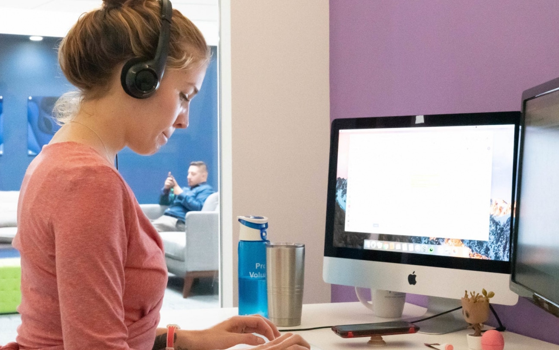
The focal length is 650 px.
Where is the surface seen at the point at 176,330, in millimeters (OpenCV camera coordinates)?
(-207, 312, 1315)

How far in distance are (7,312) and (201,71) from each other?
11.2 feet

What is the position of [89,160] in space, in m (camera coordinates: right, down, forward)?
(-0.27, -0.02, 0.95)

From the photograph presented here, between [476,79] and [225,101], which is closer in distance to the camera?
[476,79]

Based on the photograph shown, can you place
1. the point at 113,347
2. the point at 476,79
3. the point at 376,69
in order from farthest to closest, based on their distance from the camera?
the point at 376,69
the point at 476,79
the point at 113,347

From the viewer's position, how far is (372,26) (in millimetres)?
2111

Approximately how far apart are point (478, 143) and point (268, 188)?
3.42ft

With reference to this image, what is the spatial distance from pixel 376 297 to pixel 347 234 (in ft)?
0.57

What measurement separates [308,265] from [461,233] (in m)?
0.99

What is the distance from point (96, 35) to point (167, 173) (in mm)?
2562

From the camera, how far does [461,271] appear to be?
1384 mm

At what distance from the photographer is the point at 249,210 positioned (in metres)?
2.29

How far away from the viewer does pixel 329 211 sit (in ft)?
5.36

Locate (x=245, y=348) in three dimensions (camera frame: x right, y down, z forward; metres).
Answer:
(-0.07, 0.34, 1.27)

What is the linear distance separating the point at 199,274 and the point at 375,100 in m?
1.45

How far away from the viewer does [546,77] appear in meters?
1.39

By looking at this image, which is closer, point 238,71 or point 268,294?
point 268,294

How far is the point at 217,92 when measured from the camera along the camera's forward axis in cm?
250

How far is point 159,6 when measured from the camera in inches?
42.4

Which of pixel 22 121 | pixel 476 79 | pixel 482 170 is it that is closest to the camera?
pixel 482 170

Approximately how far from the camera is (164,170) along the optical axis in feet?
11.7

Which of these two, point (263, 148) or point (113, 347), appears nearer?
point (113, 347)

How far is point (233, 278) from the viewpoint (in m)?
2.33
